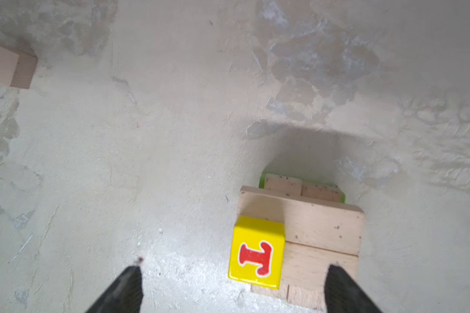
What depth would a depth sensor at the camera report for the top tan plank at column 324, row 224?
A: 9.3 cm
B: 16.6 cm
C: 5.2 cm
B: 16.6 cm
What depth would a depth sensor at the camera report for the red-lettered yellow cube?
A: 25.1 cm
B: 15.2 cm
B: 15.2 cm
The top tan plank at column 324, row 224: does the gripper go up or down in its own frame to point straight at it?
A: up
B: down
B: down
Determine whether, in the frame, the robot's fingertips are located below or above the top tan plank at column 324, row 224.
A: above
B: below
B: below
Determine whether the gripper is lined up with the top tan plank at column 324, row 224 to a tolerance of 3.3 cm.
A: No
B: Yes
A: No
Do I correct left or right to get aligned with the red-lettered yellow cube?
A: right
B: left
A: right
